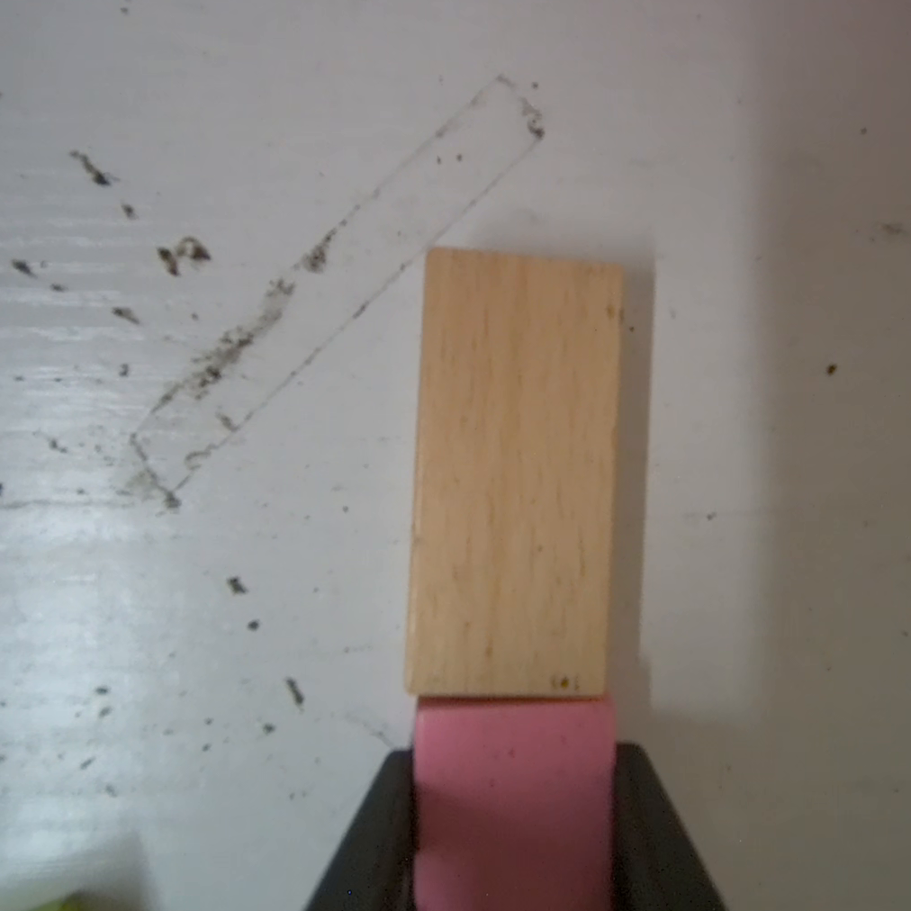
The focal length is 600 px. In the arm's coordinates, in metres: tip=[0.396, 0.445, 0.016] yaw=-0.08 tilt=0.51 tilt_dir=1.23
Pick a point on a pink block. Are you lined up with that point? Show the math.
Pink block: pixel (513, 860)
Spot straight below the gripper: (500, 793)
Offset right in the image ≈ 0.000 m
Offset up in the image ≈ -0.002 m
Image right, in the arm's axes = (cos(yaw), sin(yaw)) = (cos(-0.08), sin(-0.08)) = (0.997, -0.080)
Image up, in the arm's axes = (-sin(yaw), cos(yaw)) = (0.080, 0.997)
Move = offset right × image right + offset up × image up = 0.000 × (0.997, -0.080) + (-0.002) × (0.080, 0.997) = (0.000, -0.002) m
Goal = tip + move = (0.396, 0.445) + (0.000, -0.002) = (0.396, 0.443) m
Length of the move = √(0.000² + (-0.002)²) = 0.002 m
Lined up (within 0.02 m)? 0.002 < 0.02, so yes
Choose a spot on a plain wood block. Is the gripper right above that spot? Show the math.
Plain wood block: pixel (518, 473)
Spot straight below the gripper: (500, 793)
Offset right in the image ≈ 0.001 m
Offset up in the image ≈ 0.047 m
Image right, in the arm's axes = (cos(yaw), sin(yaw)) = (cos(-0.08), sin(-0.08)) = (0.997, -0.080)
Image up, in the arm's axes = (-sin(yaw), cos(yaw)) = (0.080, 0.997)
Move = offset right × image right + offset up × image up = 0.001 × (0.997, -0.080) + 0.047 × (0.080, 0.997) = (0.005, 0.047) m
Goal = tip + move = (0.396, 0.445) + (0.005, 0.047) = (0.401, 0.492) m
Length of the move = √(0.005² + 0.047²) = 0.047 m
Lined up (within 0.02 m)? 0.047 ≥ 0.02, so no
